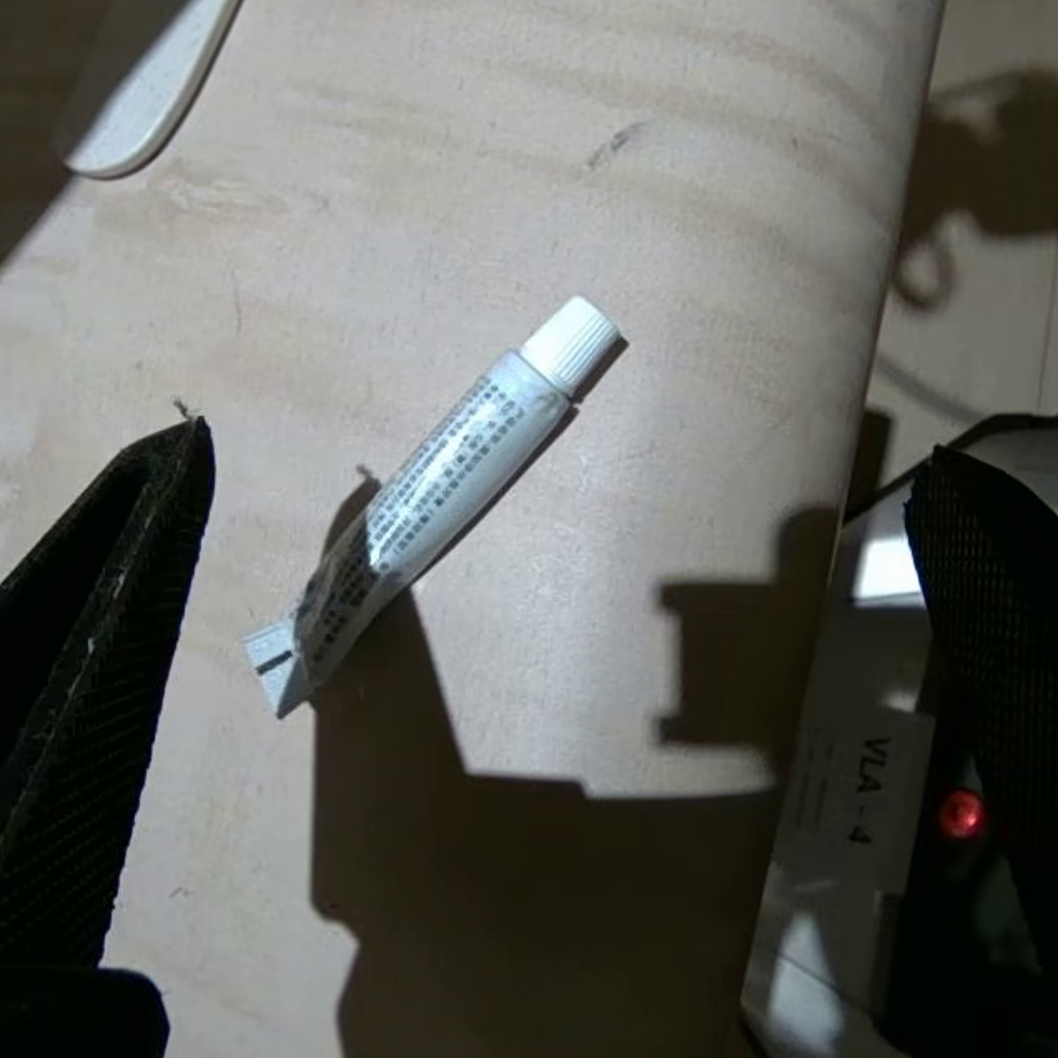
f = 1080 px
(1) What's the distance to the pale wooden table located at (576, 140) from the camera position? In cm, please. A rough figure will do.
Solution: In this image, the depth of the pale wooden table located at (576, 140) is roughly 17 cm.
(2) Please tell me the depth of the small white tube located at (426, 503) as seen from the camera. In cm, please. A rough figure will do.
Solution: Relative to the camera, the small white tube located at (426, 503) sits at a depth of 16 cm.
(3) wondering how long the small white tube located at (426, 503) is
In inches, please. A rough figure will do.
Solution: The overall length of the small white tube located at (426, 503) works out to 3 in.
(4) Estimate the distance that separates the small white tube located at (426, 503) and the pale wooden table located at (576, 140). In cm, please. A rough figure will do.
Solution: The segment joining the small white tube located at (426, 503) and the pale wooden table located at (576, 140) has a length of 6 cm.
